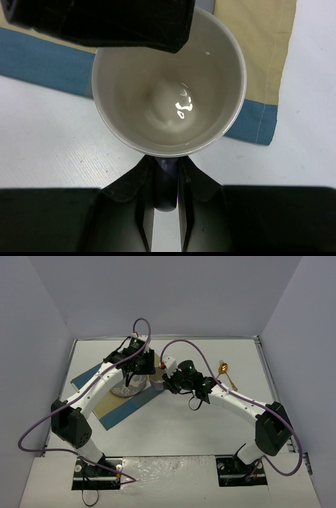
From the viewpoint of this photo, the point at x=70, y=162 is 29.5 centimeters away.
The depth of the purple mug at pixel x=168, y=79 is 15.7 centimeters.
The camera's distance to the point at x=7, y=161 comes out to 29.2 centimeters.
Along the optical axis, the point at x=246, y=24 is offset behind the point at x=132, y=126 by 19.6 centimeters.
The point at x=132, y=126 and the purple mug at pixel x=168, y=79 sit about 4.8 centimeters from each other.
